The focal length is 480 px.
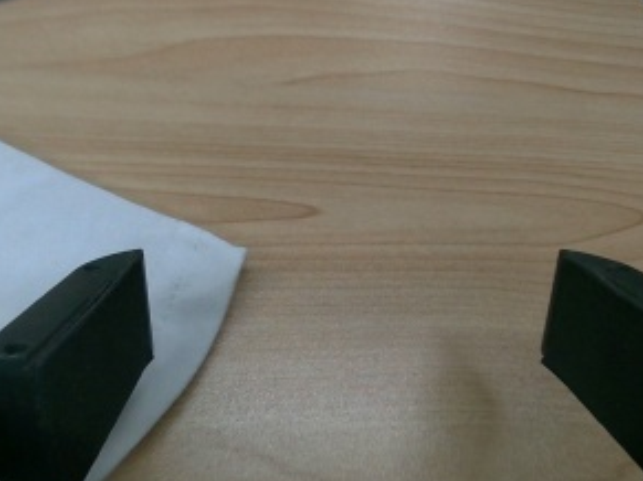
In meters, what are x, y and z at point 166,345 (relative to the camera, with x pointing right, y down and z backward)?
(-0.034, 0.023, -0.103)

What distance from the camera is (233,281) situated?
0.369 feet

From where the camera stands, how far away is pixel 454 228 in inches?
5.13

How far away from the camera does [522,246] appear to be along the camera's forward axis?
0.131 m

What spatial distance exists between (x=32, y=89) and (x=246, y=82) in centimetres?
5.9

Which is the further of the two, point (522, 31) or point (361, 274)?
point (522, 31)

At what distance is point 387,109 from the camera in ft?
0.480

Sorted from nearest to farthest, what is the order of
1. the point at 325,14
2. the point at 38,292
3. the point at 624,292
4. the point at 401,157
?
the point at 624,292 → the point at 38,292 → the point at 401,157 → the point at 325,14

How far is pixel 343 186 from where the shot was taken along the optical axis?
0.131m

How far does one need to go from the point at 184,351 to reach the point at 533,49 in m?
0.153

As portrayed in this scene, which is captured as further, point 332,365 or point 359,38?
point 359,38

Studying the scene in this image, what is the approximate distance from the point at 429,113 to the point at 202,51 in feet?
0.236

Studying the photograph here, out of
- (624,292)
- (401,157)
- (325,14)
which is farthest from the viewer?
(325,14)

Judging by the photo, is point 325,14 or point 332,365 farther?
point 325,14

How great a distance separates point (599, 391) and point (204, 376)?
75 millimetres

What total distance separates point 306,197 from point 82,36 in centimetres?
8.4

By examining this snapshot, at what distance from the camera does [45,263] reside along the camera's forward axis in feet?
0.351

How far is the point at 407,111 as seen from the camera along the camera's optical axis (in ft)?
0.482

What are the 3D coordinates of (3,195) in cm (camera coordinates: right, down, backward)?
(-7.7, -1.1, -11.3)

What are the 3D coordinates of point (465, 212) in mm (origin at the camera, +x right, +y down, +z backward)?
(39, -8, -133)

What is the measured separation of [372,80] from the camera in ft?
0.494

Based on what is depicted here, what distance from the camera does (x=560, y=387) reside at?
0.375 ft

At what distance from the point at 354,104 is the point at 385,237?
0.147ft
